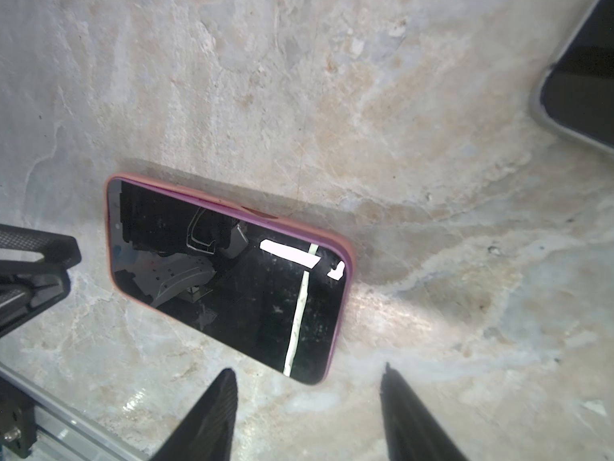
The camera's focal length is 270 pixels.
Which would the camera see as farther away: the spot at pixel x=507, y=54 or the spot at pixel x=420, y=441? Answer: the spot at pixel x=507, y=54
I want to know how far the spot at pixel x=568, y=336 is from the camera. [centimeters] Answer: about 11.0 centimeters
Let me know the depth of the spot at pixel x=520, y=14. [centimeters] Answer: about 9.4 centimeters
Which one is closer up, the spot at pixel x=43, y=150 or the spot at pixel x=80, y=71? Answer: the spot at pixel x=80, y=71
